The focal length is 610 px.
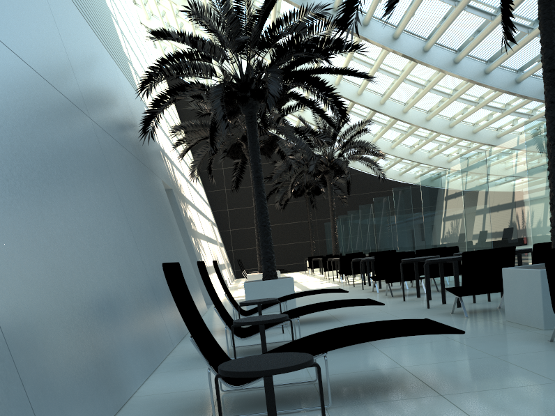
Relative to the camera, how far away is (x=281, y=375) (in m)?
5.47

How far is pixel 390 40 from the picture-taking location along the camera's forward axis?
63.0 feet

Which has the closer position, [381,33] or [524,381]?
[524,381]

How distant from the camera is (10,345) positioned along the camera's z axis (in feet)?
10.7

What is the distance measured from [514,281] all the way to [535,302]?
523mm

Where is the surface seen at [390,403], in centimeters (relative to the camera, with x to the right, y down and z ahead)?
(79, 135, 411)

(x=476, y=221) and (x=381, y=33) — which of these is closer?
(x=476, y=221)

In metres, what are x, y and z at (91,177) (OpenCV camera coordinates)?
(-2.13, -0.35, 7.05)

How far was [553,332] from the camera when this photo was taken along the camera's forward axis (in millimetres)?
5731

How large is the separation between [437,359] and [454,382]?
942 mm

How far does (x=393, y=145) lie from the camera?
101 ft

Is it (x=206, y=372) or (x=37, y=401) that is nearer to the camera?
(x=37, y=401)

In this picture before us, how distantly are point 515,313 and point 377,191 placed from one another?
101 ft

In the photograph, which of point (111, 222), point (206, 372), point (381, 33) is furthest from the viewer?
point (381, 33)

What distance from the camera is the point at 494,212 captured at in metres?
12.1

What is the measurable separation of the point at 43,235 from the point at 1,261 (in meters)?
0.98

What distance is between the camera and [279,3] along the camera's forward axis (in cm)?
2167

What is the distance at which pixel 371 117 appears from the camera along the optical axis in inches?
1082

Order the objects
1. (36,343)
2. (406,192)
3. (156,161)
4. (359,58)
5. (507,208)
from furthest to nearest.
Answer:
(359,58), (406,192), (156,161), (507,208), (36,343)

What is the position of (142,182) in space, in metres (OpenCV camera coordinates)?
(-2.44, -0.44, 11.14)

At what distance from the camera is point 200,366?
6488 millimetres

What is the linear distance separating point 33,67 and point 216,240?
24118 mm

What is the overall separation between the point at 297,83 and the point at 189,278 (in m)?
4.55
